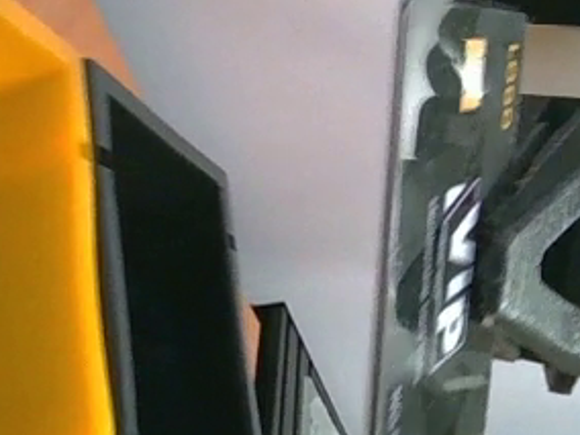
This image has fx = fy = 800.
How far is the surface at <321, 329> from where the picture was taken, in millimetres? 704 mm
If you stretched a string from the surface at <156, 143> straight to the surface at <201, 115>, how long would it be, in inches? 10.6 in
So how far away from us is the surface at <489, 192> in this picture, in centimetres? 14.0 cm
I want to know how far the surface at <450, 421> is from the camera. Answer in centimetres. 14.1 cm
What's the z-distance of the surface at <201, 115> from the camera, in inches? 22.1 in
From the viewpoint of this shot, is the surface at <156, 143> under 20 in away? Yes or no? yes
